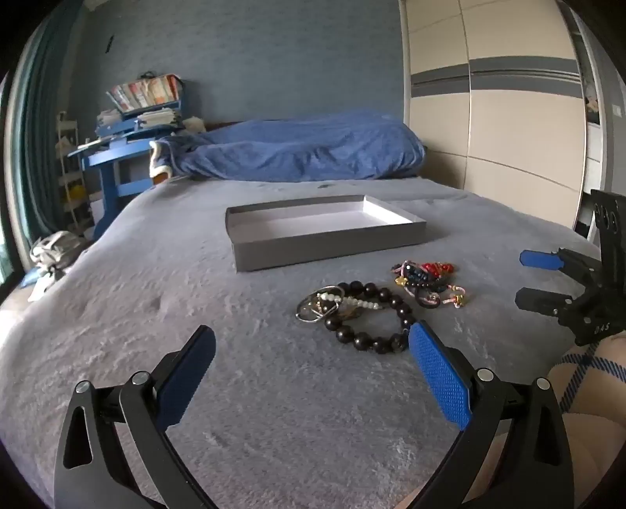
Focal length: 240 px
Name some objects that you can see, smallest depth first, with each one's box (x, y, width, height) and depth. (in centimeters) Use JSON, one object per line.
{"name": "black bead bracelet", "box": [322, 281, 94, 73], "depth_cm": 17.5}
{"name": "white bead bracelet", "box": [317, 292, 66, 18], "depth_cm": 20.7}
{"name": "gray open box", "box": [225, 195, 201, 77], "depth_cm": 38.8}
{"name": "blue blanket", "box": [151, 112, 274, 70], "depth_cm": 110.7}
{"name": "book", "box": [148, 78, 20, 26], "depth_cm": 111.0}

